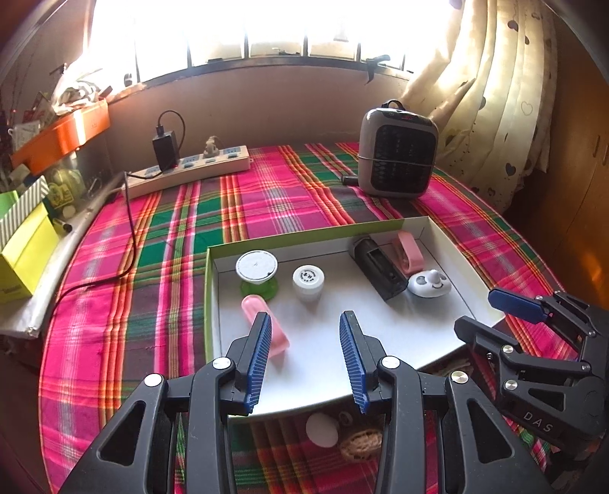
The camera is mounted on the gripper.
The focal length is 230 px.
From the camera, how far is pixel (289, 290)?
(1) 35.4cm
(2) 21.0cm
(2)
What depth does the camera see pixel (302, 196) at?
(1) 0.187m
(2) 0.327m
(2)
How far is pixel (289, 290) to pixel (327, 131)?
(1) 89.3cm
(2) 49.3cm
(2)
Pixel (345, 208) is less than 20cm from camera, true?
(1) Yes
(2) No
(2)
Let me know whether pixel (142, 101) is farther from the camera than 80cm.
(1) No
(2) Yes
(1)
